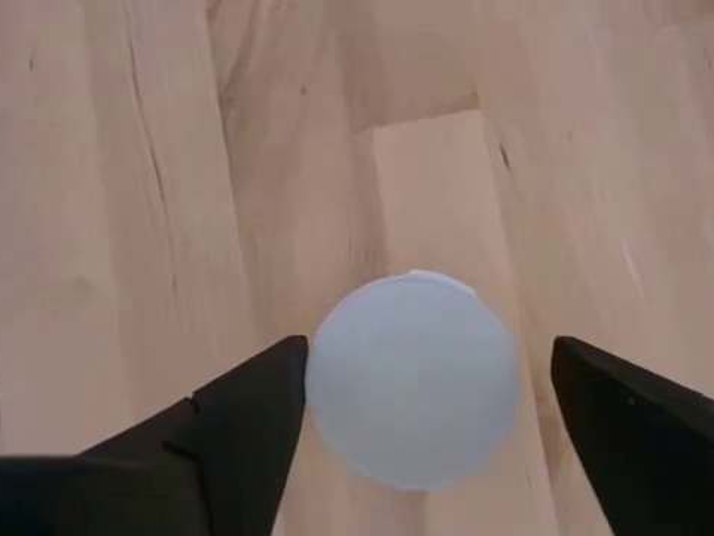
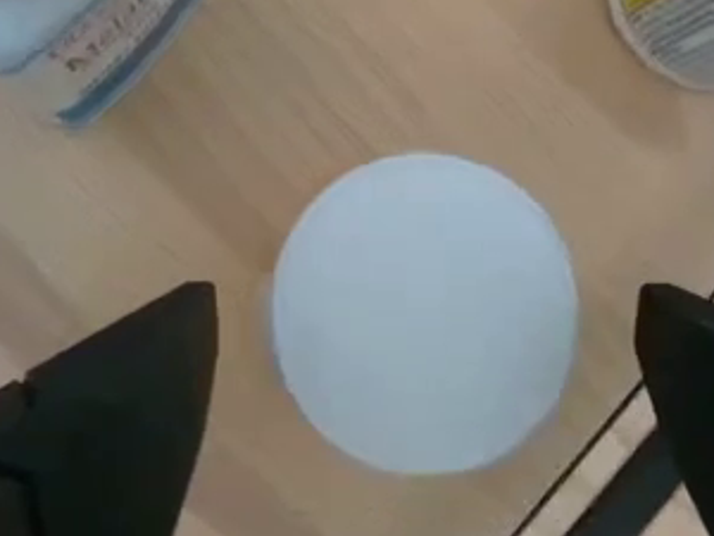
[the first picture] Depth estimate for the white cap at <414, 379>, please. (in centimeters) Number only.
9.9
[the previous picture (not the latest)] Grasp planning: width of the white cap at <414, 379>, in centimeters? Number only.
4.4
